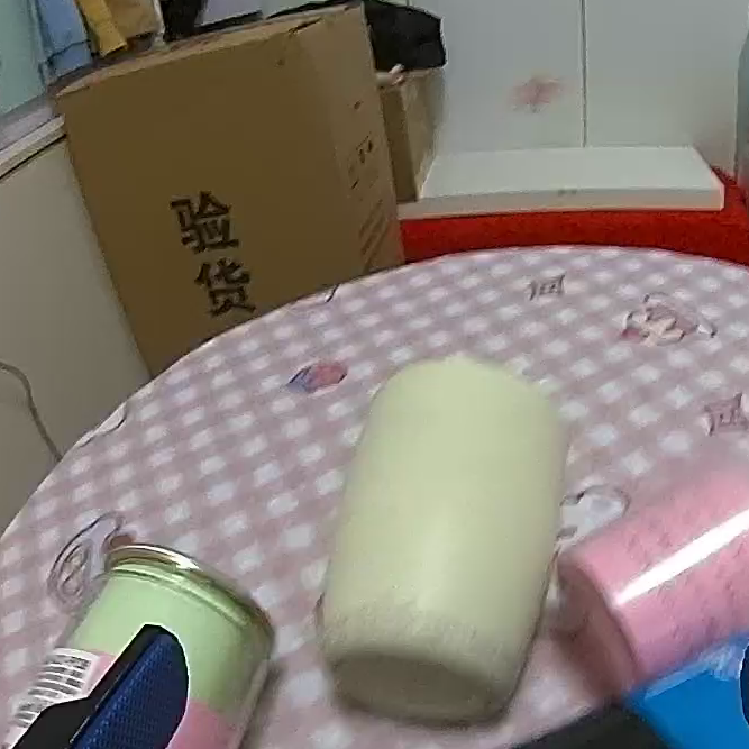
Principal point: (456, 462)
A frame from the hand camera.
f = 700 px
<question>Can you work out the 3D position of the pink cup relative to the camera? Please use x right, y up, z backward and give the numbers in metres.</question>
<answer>(0.073, -0.036, -0.194)</answer>
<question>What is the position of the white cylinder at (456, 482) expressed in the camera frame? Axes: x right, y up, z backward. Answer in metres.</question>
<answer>(-0.001, -0.013, -0.209)</answer>
